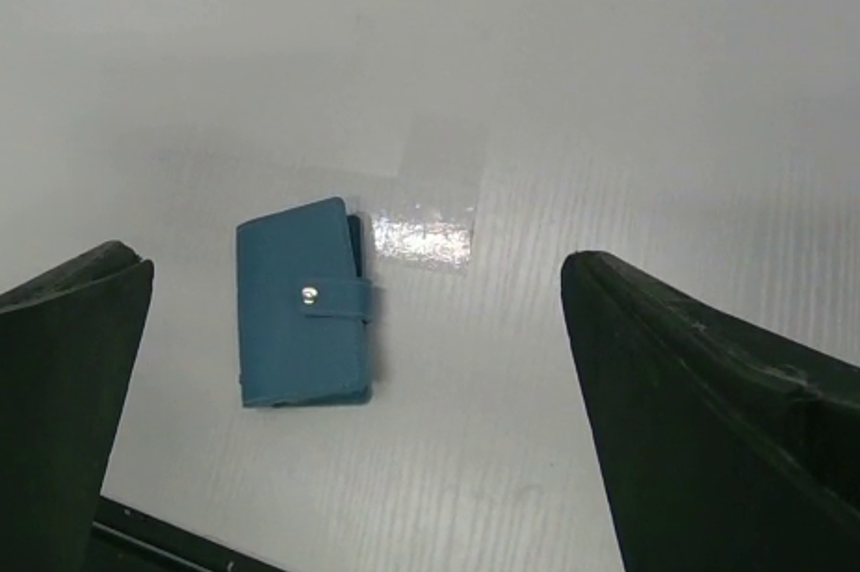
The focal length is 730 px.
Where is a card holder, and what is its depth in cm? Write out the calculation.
Location: (305, 292)
Opposite edges: (300, 206), (309, 403)
Apparent size = √((309 - 300)² + (403 - 206)²) = 197 px
True size ≈ 10.5 cm
Distance from the camera = focal length · true size / apparent size = 730 · 10.5 / 197 = 38.9 cm
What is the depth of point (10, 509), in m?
0.092
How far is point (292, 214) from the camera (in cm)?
40.9
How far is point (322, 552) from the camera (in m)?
0.369
